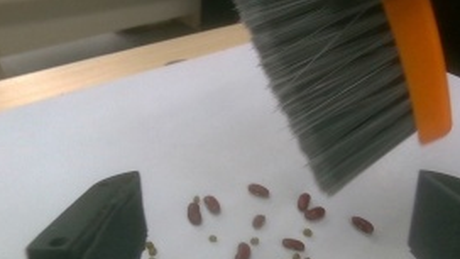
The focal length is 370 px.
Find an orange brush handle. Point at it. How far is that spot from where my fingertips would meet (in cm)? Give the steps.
Where the fingertips would meet: pixel (273, 193), depth ~ 11.4 cm
Orange brush handle: pixel (406, 4), depth ~ 14.6 cm
Ahead = object depth - fingertip depth = 14.6 - 11.4 = 3.2 cm
Right of the fingertips ~ 5.6 cm
Down from the fingertips ~ -7.3 cm
Distance = sqrt(ahead**2 + right**2 + down**2) = sqrt(3.2**2 + 5.6**2 + (-7.3)**2) = 9.7 cm
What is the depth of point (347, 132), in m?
0.164
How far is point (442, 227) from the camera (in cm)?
8.5
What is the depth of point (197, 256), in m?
0.227
